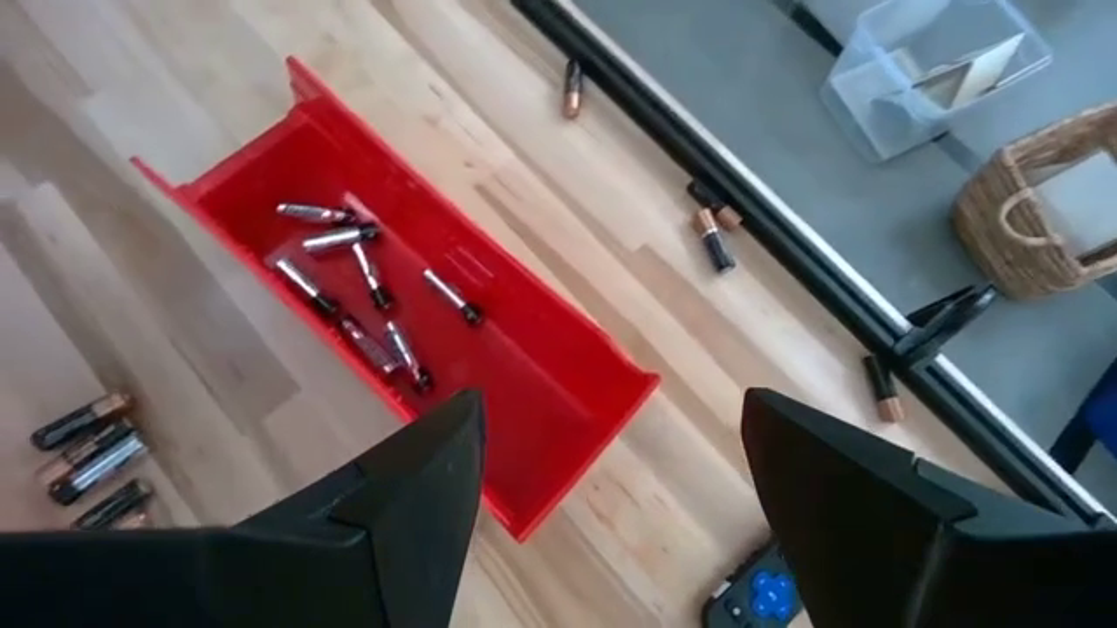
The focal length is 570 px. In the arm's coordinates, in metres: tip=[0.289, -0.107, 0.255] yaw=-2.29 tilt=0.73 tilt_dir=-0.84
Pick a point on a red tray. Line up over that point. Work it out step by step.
Red tray: at (564, 389)
Spot straight below the gripper: (554, 481)
Gap right in the picture: about 0.013 m
Gap up in the picture: about 0.066 m
Picture right, in the arm's axes = (cos(yaw), sin(yaw)) = (cos(-2.29), sin(-2.29)) = (-0.659, -0.752)
Picture up, in the arm's axes = (-sin(yaw), cos(yaw)) = (0.752, -0.659)
Move = gap right * picture right + gap up * picture up = 0.013 * (-0.659, -0.752) + 0.066 * (0.752, -0.659) = (0.041, -0.053) m
Goal = tip + move = (0.289, -0.107) + (0.041, -0.053) = (0.330, -0.160) m
Distance to move = sqrt(0.041^2 + (-0.053)^2) = 0.067 m
Lined up before the move (within 0.02 m)? 0.067 >= 0.02, so no
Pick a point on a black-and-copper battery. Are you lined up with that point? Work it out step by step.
Black-and-copper battery: at (472, 313)
Spot straight below the gripper: (554, 481)
Gap right in the picture: about -0.050 m
Gap up in the picture: about 0.113 m
Picture right, in the arm's axes = (cos(yaw), sin(yaw)) = (cos(-2.29), sin(-2.29)) = (-0.659, -0.752)
Picture up, in the arm's axes = (-sin(yaw), cos(yaw)) = (0.752, -0.659)
Move = gap right * picture right + gap up * picture up = -0.050 * (-0.659, -0.752) + 0.113 * (0.752, -0.659) = (0.118, -0.037) m
Goal = tip + move = (0.289, -0.107) + (0.118, -0.037) = (0.407, -0.144) m
Distance to move = sqrt(0.118^2 + (-0.037)^2) = 0.124 m
Lined up (within 0.02 m)? 0.124 >= 0.02, so no
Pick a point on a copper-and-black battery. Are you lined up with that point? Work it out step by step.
Copper-and-black battery: at (110, 407)
Spot straight below the gripper: (554, 481)
Gap right in the picture: about -0.259 m
Gap up in the picture: about 0.045 m
Picture right, in the arm's axes = (cos(yaw), sin(yaw)) = (cos(-2.29), sin(-2.29)) = (-0.659, -0.752)
Picture up, in the arm's axes = (-sin(yaw), cos(yaw)) = (0.752, -0.659)
Move = gap right * picture right + gap up * picture up = -0.259 * (-0.659, -0.752) + 0.045 * (0.752, -0.659) = (0.205, 0.165) m
Goal = tip + move = (0.289, -0.107) + (0.205, 0.165) = (0.494, 0.058) m
Distance to move = sqrt(0.205^2 + 0.165^2) = 0.263 m
Lined up (within 0.02 m)? 0.263 >= 0.02, so no
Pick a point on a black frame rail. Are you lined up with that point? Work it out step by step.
Black frame rail: at (967, 417)
Spot straight below the gripper: (554, 481)
Gap right in the picture: about 0.298 m
Gap up in the picture: about 0.053 m
Picture right, in the arm's axes = (cos(yaw), sin(yaw)) = (cos(-2.29), sin(-2.29)) = (-0.659, -0.752)
Picture up, in the arm's axes = (-sin(yaw), cos(yaw)) = (0.752, -0.659)
Move = gap right * picture right + gap up * picture up = 0.298 * (-0.659, -0.752) + 0.053 * (0.752, -0.659) = (-0.157, -0.259) m
Goal = tip + move = (0.289, -0.107) + (-0.157, -0.259) = (0.132, -0.366) m
Distance to move = sqrt((-0.157)^2 + (-0.259)^2) = 0.303 m
Lined up (within 0.02 m)? 0.303 >= 0.02, so no
